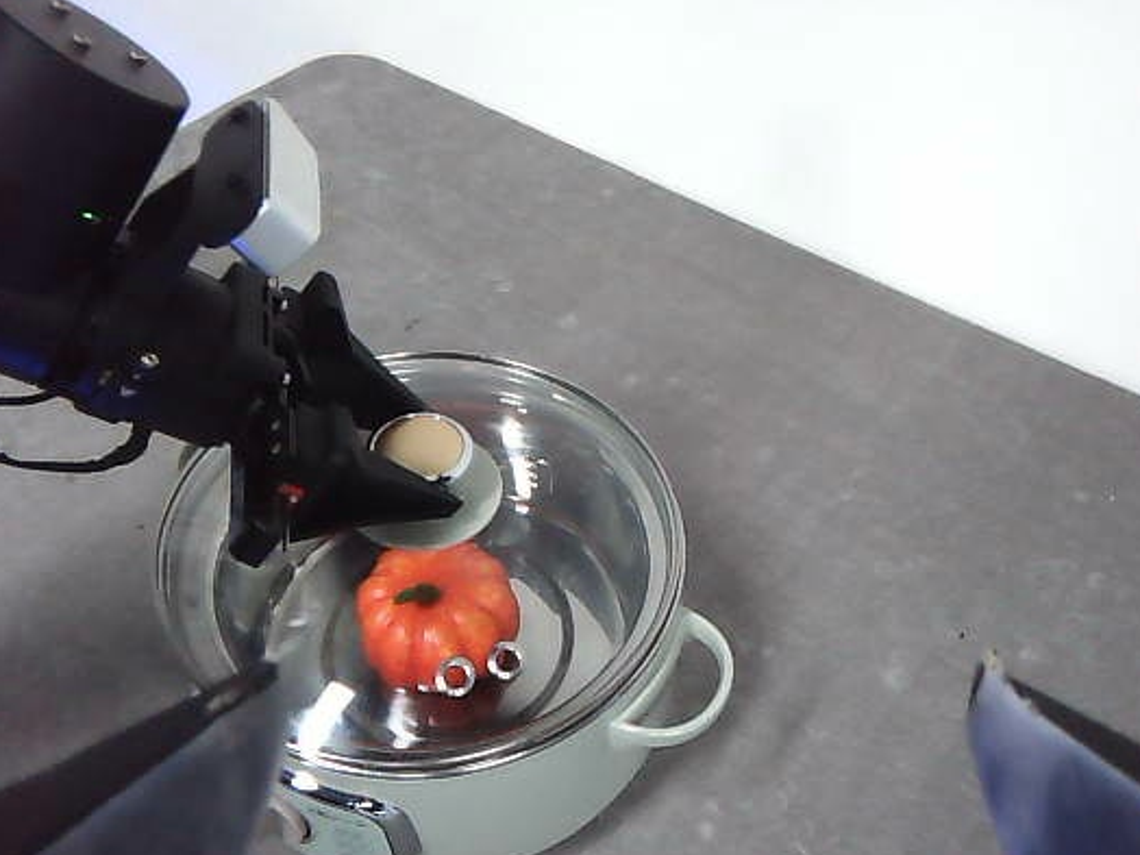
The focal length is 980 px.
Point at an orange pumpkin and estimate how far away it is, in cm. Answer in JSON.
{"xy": [436, 608], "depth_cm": 47.7}
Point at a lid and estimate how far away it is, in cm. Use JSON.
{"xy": [549, 492], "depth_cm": 55.2}
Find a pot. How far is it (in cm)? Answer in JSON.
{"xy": [549, 786], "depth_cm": 43.1}
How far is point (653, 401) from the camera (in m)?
0.721
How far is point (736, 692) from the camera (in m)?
0.576
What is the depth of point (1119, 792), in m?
0.098
